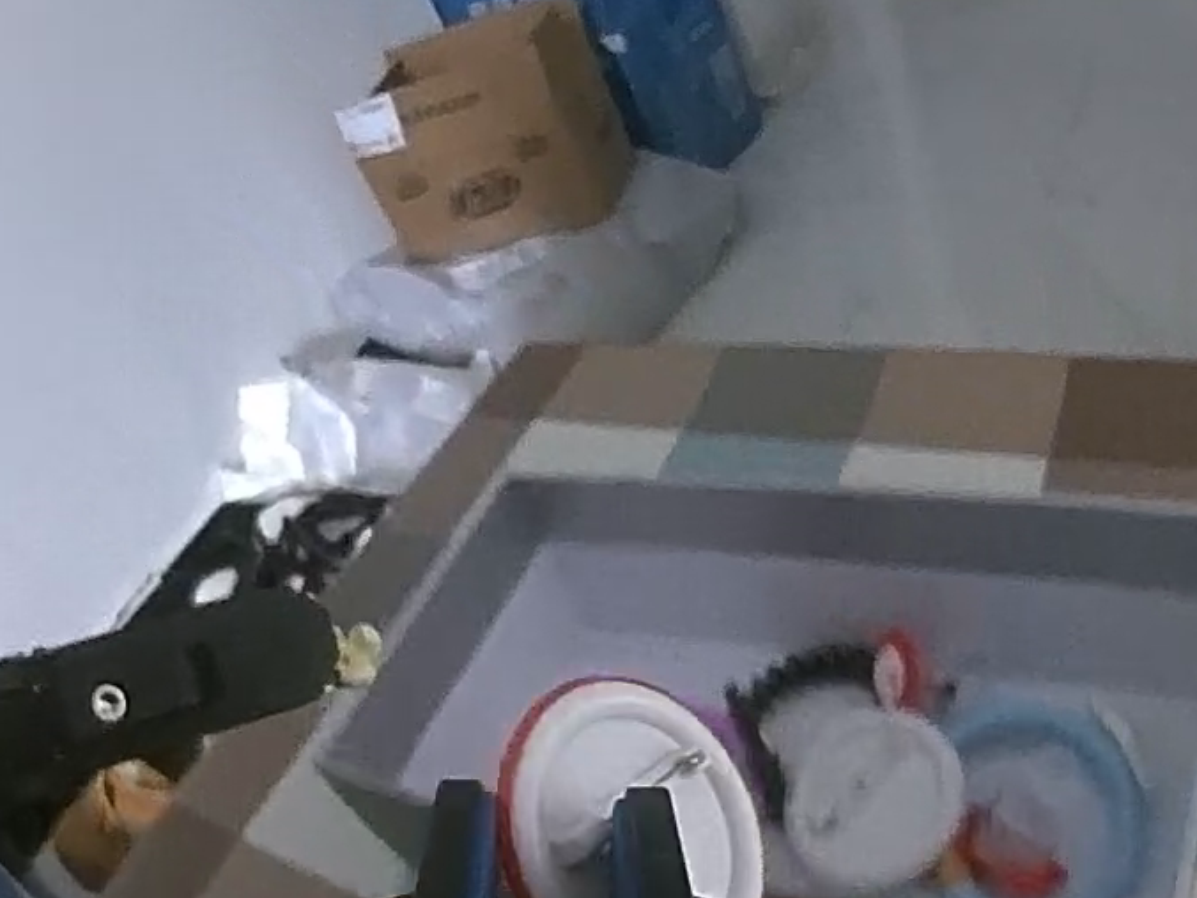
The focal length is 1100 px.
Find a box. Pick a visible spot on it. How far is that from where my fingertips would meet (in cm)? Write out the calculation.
Where the fingertips would meet: at (566, 836), depth: about 12.9 cm
Box: at (484, 139), depth: about 114.0 cm
Forward = object depth - fingertip depth = 114.0 - 12.9 = 101.1 cm
Right of the fingertips: about -8.1 cm
Down from the fingertips: about -46.9 cm
Total distance = sqrt(forward^2 + right^2 + down^2) = sqrt(101.1^2 + (-8.1)^2 + (-46.9)^2) = 111.7 cm
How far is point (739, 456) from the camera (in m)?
0.36
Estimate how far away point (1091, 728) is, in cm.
22.3
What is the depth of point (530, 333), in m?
1.16
